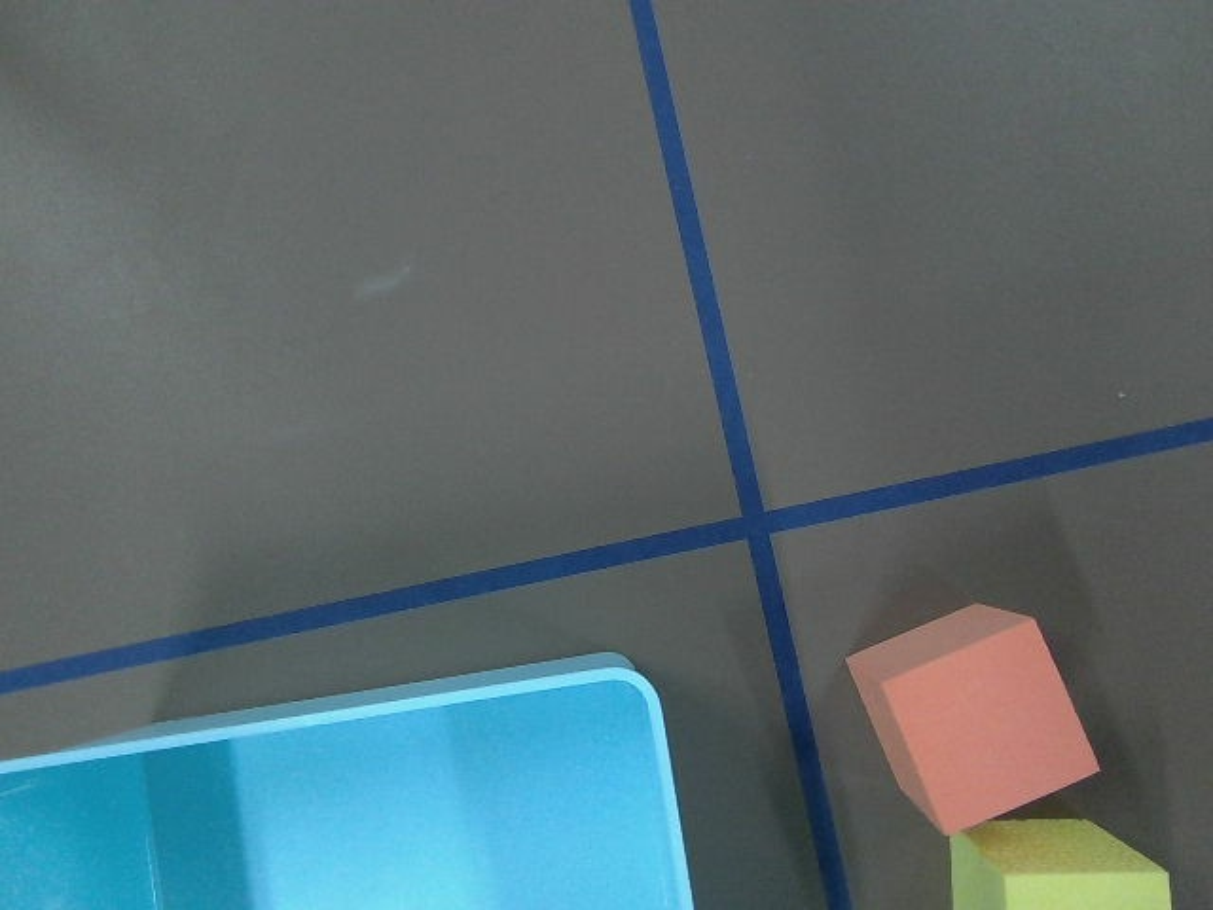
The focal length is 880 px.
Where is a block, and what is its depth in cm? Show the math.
Location: (967, 700)
Edges: (933, 622), (1012, 809)
Size in the image = √((1012 - 933)² + (809 - 622)²) = 203 px
True size ≈ 7.8 cm
Depth = focal length × true size / size in the image = 880 × 7.8 / 203 = 33.8 cm
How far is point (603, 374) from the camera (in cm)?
40.0
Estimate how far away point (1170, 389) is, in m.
0.39
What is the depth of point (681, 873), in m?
0.29
